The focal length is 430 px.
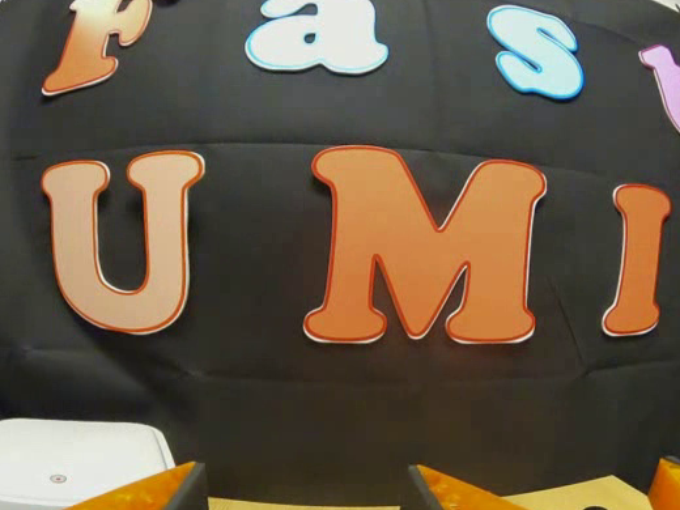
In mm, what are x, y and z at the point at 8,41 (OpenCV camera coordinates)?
(-798, -622, 656)

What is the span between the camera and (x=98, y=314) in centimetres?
64.8

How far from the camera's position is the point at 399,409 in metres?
0.666

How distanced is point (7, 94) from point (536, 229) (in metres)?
1.126

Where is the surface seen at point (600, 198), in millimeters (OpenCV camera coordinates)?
(458, -115, 626)

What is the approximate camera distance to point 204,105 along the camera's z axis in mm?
664

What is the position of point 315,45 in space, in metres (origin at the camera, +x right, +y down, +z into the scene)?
(-0.036, -0.436, 0.676)

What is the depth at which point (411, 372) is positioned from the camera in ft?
2.159

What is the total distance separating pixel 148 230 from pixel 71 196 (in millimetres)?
193

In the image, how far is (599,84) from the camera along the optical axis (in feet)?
2.128

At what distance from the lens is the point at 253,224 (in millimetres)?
645

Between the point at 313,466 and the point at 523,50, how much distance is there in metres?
0.979

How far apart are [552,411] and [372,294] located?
0.425 meters

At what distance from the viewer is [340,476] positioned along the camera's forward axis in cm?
68.7

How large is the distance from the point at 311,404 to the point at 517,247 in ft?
1.475

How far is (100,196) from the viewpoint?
25.98 inches

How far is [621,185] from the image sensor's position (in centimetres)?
62.6

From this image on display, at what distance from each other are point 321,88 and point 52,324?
2.296ft
